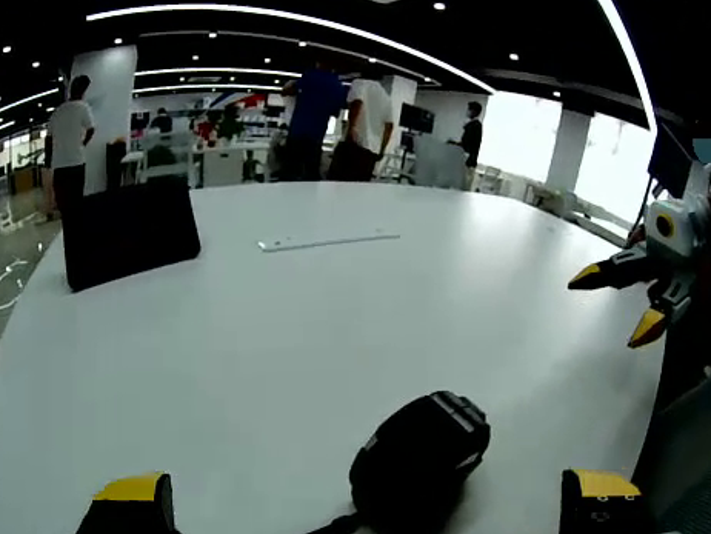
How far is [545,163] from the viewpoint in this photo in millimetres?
5216

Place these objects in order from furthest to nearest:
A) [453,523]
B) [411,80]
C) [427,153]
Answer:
[411,80], [427,153], [453,523]

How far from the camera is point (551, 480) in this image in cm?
18.5

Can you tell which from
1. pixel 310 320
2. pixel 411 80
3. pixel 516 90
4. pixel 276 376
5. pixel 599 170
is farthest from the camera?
pixel 411 80

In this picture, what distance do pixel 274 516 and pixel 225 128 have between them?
3.93m

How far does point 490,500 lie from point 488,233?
2.330 feet

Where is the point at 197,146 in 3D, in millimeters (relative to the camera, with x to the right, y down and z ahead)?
(-1586, -1251, 2862)

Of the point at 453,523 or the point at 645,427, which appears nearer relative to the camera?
the point at 453,523

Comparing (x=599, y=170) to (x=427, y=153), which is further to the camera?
(x=599, y=170)

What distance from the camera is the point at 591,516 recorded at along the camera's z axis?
0.05 m

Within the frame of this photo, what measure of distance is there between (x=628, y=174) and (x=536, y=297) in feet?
18.74

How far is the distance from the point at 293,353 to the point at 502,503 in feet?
0.76

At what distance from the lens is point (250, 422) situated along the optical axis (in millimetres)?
226

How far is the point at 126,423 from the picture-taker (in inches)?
7.77

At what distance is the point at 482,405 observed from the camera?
10.35 inches

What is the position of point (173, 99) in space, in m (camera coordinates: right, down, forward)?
(-3.714, -3.534, 5.247)

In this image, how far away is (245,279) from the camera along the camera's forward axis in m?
0.43

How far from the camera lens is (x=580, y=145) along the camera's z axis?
4.59m

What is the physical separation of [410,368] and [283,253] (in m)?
0.30

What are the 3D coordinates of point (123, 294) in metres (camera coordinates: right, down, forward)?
(-0.317, 0.024, 0.362)

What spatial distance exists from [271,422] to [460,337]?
23.5 cm

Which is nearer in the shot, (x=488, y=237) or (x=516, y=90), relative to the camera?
(x=488, y=237)

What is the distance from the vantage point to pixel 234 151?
3.02 metres
